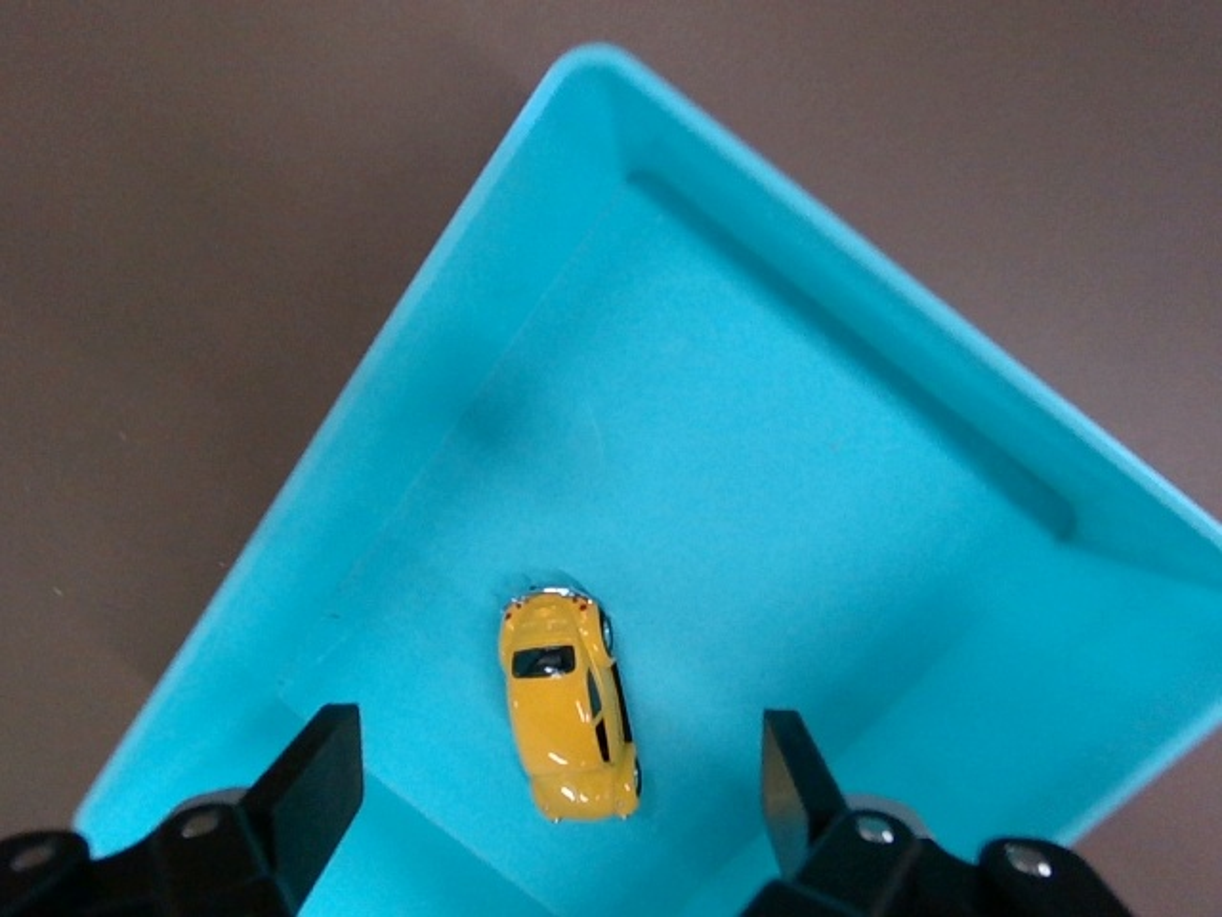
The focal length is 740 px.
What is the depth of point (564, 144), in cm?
22.0
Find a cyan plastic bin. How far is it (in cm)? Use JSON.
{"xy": [652, 383], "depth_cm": 29.9}
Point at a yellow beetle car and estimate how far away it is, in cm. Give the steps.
Location: (562, 677)
Endpoints: (543, 588), (590, 818)
Apparent size = sqrt((590 - 543)^2 + (818 - 588)^2) = 235 px
True size: about 10.0 cm
Depth = focal length * true size / apparent size = 740 * 10.0 / 235 = 31.5 cm
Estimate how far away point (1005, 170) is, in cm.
26.3
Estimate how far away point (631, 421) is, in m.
0.304
